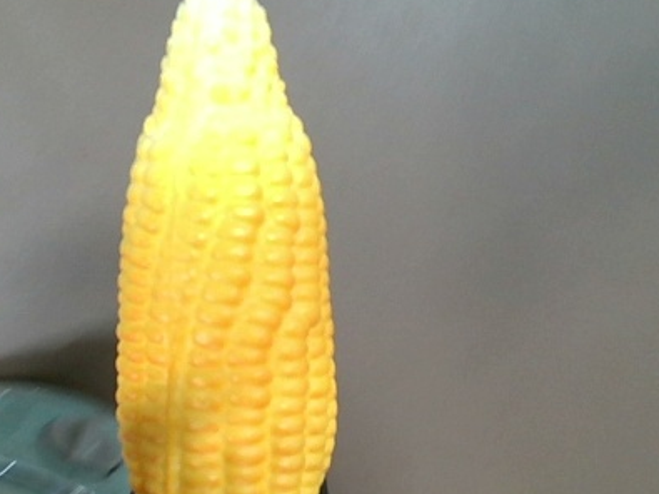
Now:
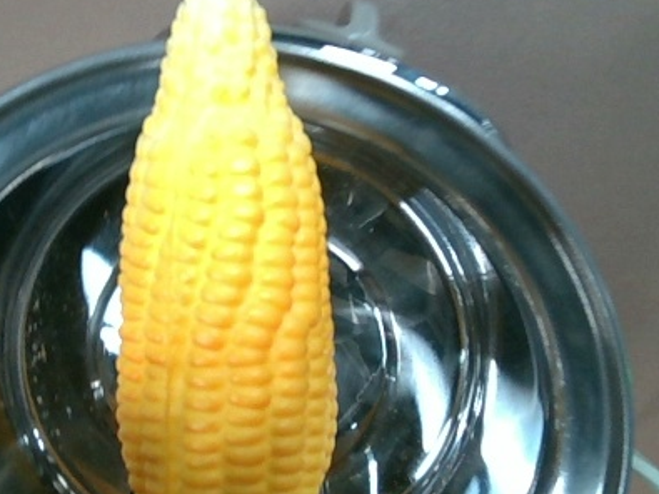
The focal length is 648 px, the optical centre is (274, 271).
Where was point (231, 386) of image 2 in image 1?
moved
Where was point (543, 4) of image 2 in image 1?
hidden
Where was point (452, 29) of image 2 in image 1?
hidden
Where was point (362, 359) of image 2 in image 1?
out of view
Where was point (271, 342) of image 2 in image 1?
moved
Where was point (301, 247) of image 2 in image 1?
moved
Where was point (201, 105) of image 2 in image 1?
moved
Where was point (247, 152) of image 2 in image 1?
moved
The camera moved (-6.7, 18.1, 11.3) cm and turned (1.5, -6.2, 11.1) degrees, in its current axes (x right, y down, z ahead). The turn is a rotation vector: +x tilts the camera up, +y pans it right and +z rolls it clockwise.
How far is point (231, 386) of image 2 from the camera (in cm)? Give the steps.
Same point in image 1: it moved, so can't triangulate
Depth by eye ≈ 13.3 cm
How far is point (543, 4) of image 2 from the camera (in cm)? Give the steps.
Same point in image 1: hidden, so can't triangulate
Depth by eye ≈ 27.7 cm
